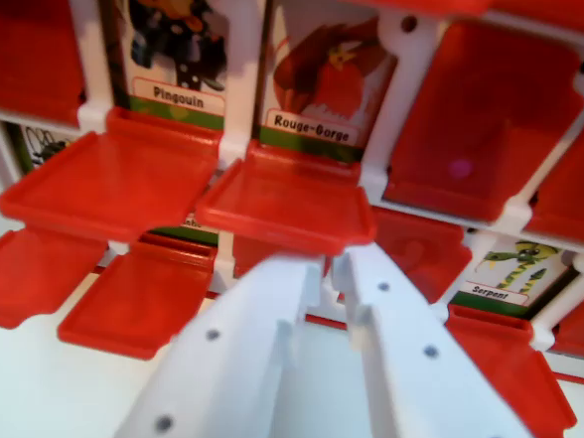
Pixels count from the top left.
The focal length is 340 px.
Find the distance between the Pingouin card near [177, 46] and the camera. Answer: 0.070 metres
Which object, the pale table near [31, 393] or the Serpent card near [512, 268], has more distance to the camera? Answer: The pale table
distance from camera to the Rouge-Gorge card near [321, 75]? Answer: 0.069 metres
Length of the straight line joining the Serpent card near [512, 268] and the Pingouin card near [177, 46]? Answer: 0.101 metres
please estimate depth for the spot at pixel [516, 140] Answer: 0.064 metres
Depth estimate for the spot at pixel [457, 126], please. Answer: 0.065 metres
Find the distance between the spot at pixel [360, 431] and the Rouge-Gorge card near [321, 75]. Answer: 0.110 metres
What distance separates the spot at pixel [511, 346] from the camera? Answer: 0.098 metres
